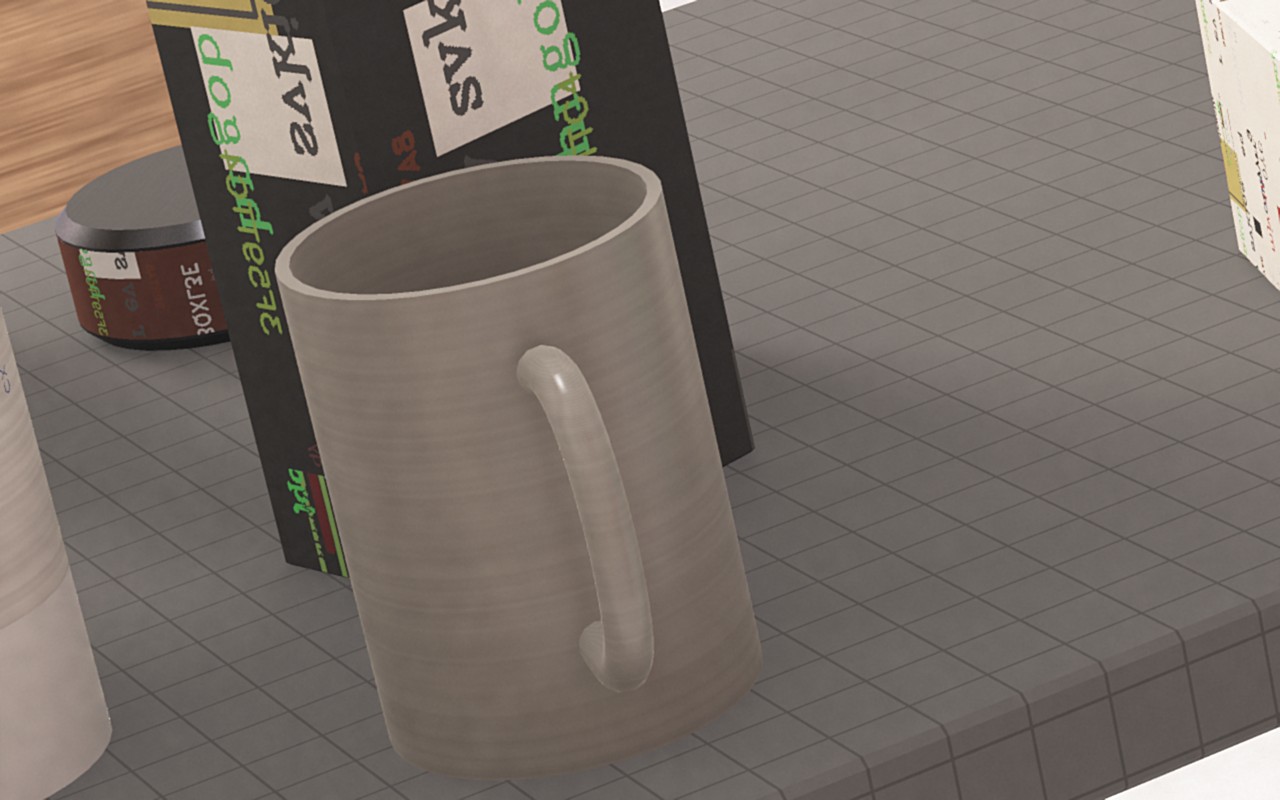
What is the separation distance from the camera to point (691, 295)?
1.168m

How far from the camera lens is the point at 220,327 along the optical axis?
52.83 inches

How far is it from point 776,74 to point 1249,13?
304 millimetres

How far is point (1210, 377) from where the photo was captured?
46.15 inches

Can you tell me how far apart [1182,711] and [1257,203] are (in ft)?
0.682

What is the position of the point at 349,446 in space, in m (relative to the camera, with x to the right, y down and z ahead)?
(-0.059, 0.009, 1.027)

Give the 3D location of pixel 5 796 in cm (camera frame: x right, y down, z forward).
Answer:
(-13.6, 8.5, 107.5)

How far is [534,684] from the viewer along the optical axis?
1030mm

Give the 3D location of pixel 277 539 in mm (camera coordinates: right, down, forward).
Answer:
(-87, 33, 1200)

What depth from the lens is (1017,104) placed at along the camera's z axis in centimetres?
140.0

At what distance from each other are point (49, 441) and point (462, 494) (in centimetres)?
30.9

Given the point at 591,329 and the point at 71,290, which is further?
the point at 71,290

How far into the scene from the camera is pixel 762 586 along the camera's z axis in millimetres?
1109

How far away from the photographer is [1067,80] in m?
1.412

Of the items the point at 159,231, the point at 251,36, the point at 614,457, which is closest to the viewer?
the point at 614,457

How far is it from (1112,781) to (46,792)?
22.9cm

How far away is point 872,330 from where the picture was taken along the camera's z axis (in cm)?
125.1

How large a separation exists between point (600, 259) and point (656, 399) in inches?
1.34

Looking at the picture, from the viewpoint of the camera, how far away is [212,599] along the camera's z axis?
117.1 cm

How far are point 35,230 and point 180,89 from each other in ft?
1.161

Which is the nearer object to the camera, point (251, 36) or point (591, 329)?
point (591, 329)

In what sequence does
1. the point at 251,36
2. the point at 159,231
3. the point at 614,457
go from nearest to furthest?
the point at 614,457, the point at 251,36, the point at 159,231

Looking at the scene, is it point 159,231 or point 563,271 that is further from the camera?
point 159,231
